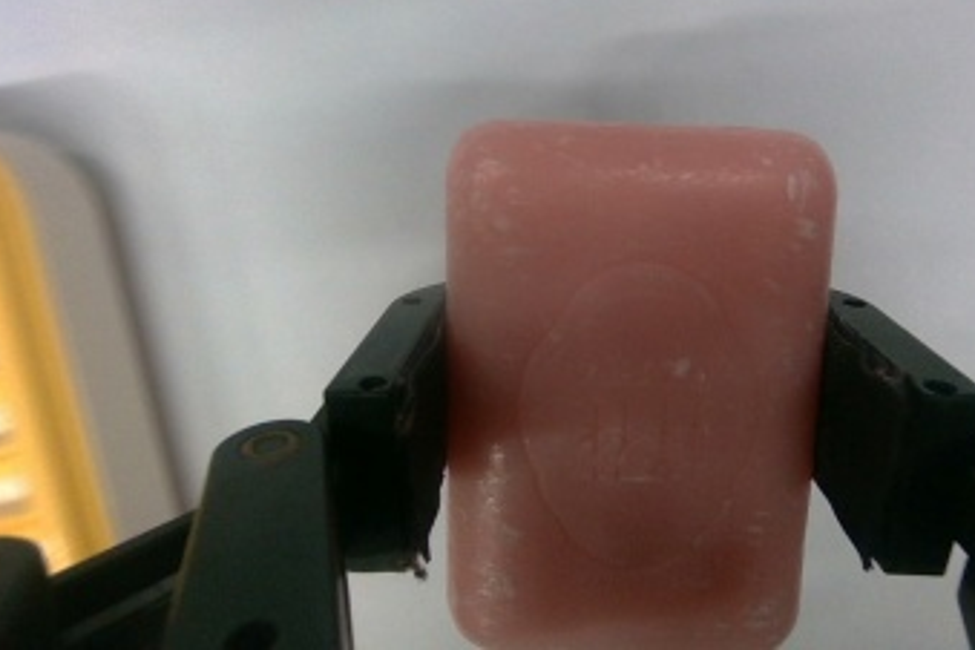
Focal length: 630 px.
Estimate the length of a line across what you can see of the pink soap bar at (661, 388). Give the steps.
True span ≈ 4.6 cm
Edge pixels: (451, 384), (816, 392)
Apparent span = √((816 − 451)² + (392 − 384)²) = 365 px
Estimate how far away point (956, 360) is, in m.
0.148
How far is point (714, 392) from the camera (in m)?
0.073
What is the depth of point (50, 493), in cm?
12.1
